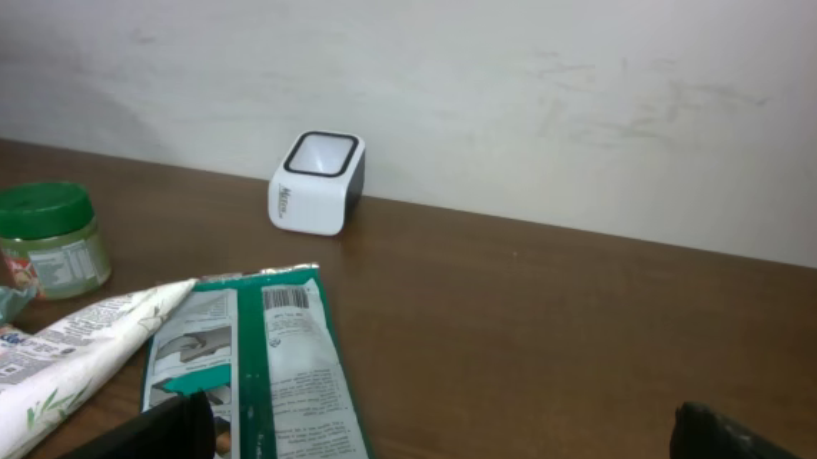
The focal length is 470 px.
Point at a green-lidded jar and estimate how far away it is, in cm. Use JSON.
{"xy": [42, 213], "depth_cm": 35.9}
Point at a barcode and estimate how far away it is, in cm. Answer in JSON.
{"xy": [281, 298], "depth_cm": 39.9}
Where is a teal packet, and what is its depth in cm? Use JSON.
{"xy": [242, 348], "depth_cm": 33.9}
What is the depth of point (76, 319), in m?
0.33
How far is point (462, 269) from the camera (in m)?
0.50
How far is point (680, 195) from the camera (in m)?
0.57
